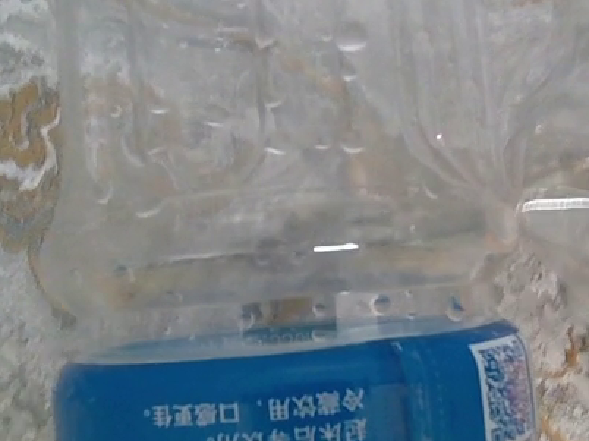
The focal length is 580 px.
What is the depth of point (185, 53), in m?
0.118
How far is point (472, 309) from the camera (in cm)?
12.0
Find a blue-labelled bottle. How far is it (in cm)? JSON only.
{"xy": [298, 419], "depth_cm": 5.1}
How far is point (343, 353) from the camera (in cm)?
5.4
